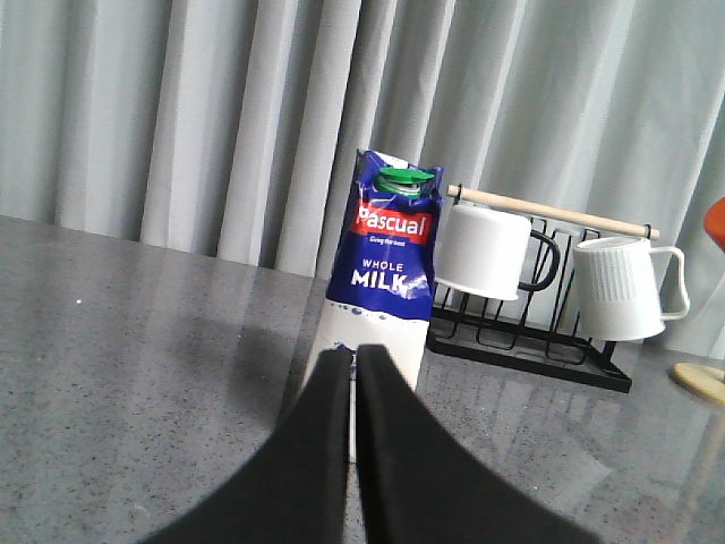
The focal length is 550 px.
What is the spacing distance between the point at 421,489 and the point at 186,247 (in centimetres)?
76.1

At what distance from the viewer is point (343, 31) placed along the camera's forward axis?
71.2 cm

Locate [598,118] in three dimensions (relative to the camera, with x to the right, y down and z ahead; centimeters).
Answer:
(33.5, -18.3, 79.6)

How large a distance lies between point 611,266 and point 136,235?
2.030 ft

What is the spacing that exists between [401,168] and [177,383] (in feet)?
0.76

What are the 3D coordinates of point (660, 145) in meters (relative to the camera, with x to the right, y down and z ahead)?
(0.424, -0.144, 0.798)

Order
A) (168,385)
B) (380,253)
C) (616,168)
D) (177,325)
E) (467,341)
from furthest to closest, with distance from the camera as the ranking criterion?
1. (616,168)
2. (467,341)
3. (177,325)
4. (168,385)
5. (380,253)

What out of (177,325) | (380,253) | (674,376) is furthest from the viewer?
(674,376)

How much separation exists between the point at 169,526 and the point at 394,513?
0.081 ft

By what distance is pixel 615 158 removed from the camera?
0.81 metres

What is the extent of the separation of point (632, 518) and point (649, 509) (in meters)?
0.03

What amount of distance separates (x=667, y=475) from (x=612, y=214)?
45.9cm

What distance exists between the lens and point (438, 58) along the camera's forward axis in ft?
2.48

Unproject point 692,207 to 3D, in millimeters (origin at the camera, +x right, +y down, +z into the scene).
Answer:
(479, -57, 815)

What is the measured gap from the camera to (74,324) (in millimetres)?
478

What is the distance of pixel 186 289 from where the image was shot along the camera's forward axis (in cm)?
62.4

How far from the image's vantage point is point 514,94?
0.79 metres

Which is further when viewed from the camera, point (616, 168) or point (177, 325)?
point (616, 168)

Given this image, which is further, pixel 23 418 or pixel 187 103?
pixel 187 103

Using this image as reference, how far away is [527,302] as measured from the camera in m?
0.65

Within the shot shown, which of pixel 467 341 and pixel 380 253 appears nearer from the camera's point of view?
pixel 380 253

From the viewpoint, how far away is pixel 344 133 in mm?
752

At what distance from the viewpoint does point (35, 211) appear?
2.542 feet
